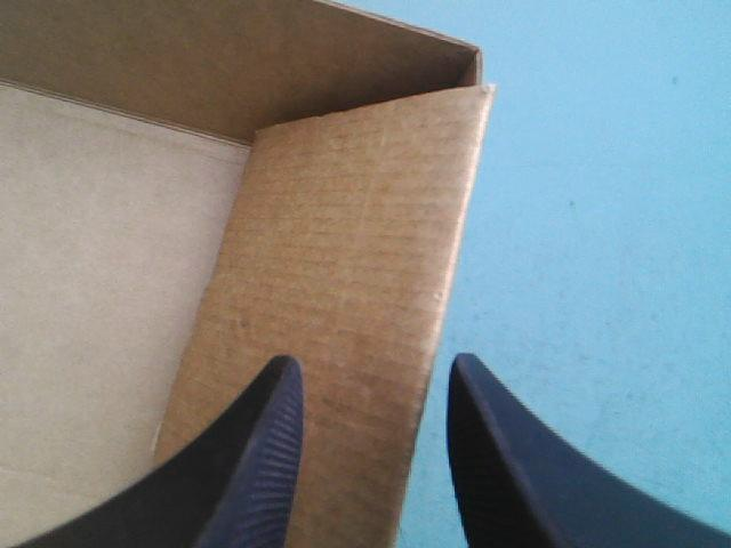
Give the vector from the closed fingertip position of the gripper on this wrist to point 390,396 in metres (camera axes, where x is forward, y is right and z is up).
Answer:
(0.001, 0.004, -0.001)

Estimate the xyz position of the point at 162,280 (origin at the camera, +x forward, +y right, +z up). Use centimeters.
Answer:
(22.7, -8.1, -1.3)

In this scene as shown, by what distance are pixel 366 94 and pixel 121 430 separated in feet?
0.503

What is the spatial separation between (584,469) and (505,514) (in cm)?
1.2

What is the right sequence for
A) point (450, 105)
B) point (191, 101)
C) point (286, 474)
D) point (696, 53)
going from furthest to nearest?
point (696, 53) > point (191, 101) > point (450, 105) > point (286, 474)

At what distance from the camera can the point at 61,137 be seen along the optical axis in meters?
0.233

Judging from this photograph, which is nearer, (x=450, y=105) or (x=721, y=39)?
(x=450, y=105)

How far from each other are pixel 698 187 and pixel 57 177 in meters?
0.286

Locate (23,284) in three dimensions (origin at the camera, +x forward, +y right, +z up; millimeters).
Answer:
(219, -131, -14)

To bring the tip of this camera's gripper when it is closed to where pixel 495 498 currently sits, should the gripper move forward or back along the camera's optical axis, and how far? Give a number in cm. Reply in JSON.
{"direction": "back", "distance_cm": 3.8}

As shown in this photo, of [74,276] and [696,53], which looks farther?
[696,53]

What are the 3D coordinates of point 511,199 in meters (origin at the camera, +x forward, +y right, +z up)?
(0.257, 0.067, 0.022)

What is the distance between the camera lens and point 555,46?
0.276 metres

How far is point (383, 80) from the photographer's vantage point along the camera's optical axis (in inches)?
6.70

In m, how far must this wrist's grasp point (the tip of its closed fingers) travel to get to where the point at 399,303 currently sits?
0.022

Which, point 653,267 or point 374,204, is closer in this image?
point 374,204

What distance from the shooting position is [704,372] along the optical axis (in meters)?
0.254

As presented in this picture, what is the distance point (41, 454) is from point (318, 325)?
0.437 feet

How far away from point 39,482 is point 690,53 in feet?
1.135

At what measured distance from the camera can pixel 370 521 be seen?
0.386ft

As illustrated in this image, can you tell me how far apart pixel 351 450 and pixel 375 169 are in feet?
0.238

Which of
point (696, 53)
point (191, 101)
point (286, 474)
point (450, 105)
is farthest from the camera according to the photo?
point (696, 53)

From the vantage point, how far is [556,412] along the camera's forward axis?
24.1cm

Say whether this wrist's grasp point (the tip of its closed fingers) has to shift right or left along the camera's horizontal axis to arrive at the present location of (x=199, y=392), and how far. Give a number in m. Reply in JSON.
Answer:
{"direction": "left", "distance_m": 0.057}

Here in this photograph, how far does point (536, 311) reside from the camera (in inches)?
9.77

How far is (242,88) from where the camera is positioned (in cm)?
19.4

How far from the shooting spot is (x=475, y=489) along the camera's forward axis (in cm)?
9.7
